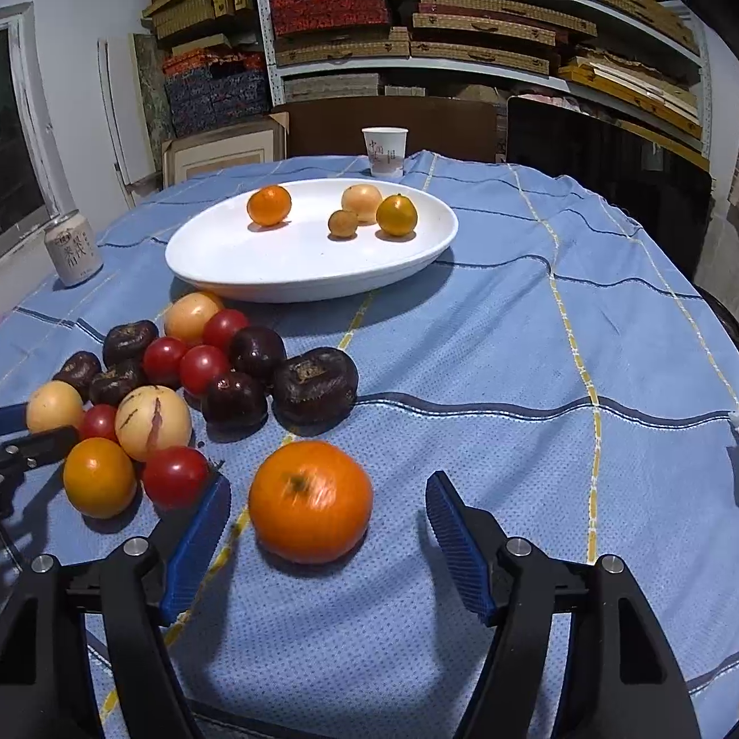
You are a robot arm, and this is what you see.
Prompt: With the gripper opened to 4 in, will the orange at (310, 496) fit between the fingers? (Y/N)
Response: Y

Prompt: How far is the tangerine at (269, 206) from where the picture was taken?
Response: Roughly 12 in from the viewpoint.

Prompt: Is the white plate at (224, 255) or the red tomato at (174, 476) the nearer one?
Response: The red tomato is closest.

